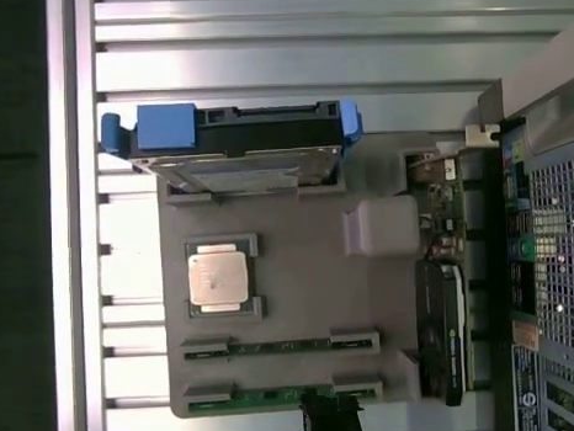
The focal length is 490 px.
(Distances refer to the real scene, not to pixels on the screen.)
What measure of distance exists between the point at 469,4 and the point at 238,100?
0.204m

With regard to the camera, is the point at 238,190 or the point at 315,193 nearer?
the point at 238,190

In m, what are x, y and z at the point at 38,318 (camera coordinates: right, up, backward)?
(-0.626, -0.260, -1.232)

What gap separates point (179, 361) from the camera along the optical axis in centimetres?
36.9

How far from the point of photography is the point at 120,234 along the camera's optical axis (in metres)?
0.383

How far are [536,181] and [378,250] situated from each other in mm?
151

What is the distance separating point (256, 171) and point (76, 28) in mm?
231

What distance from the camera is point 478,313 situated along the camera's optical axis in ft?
1.232

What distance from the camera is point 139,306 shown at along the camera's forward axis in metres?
0.380

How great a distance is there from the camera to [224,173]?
26.9cm

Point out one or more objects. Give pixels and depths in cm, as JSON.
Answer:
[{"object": "ram", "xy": [265, 397], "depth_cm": 35.5}, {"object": "processor", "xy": [221, 278], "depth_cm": 35.7}]

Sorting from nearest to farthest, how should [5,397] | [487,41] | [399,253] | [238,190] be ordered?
[399,253]
[238,190]
[487,41]
[5,397]

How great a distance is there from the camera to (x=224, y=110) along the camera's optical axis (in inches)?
9.03

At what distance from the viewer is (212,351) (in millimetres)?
346

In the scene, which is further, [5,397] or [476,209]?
[5,397]

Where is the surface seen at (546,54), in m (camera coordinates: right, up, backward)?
(0.147, 0.091, -0.271)

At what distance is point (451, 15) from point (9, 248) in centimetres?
122.3

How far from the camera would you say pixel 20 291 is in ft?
4.067
